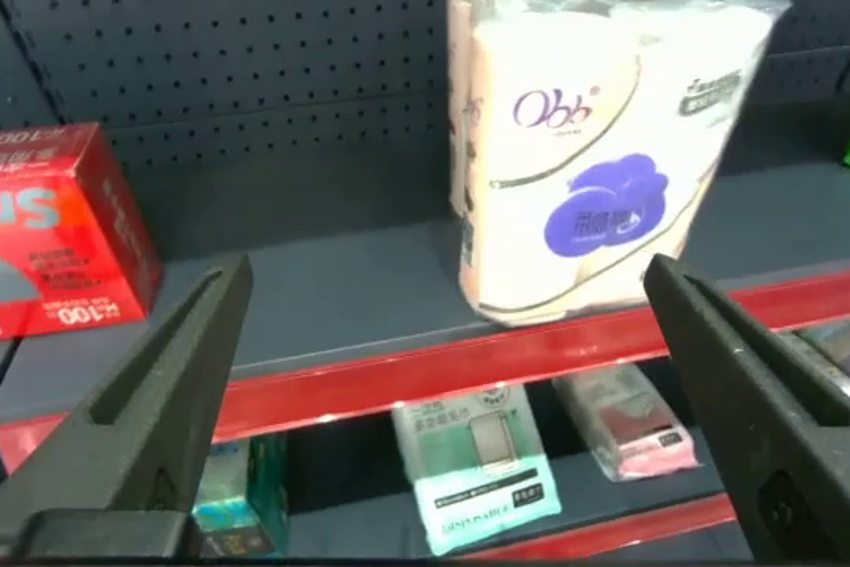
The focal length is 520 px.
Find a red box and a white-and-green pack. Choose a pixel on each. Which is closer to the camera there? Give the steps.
Red box: at (33, 260), depth ~ 32.4 cm
White-and-green pack: at (474, 459), depth ~ 63.8 cm
Comparison: 32.4 < 63.8
Answer: red box
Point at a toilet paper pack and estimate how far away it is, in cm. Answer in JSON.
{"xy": [597, 131], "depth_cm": 27.5}
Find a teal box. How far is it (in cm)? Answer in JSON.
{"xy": [241, 504], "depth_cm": 49.3}
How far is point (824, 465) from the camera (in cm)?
7.4
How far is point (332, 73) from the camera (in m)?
0.496
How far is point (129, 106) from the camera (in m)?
0.479
